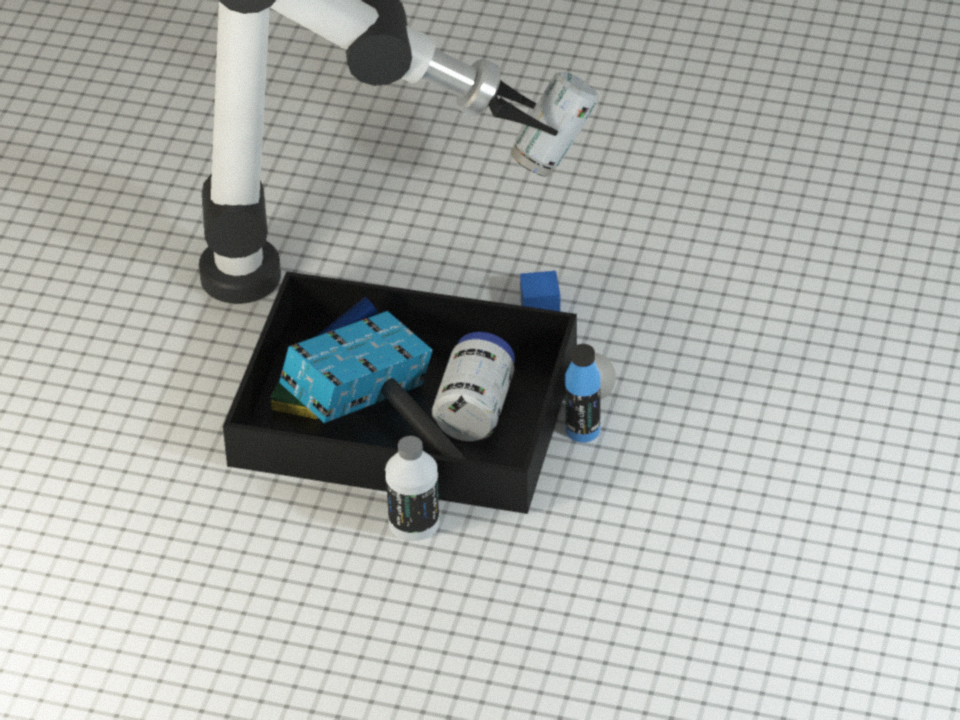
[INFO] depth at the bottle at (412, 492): 13.1 ft.
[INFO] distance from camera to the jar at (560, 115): 14.0 ft.
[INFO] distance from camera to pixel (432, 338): 14.2 ft.
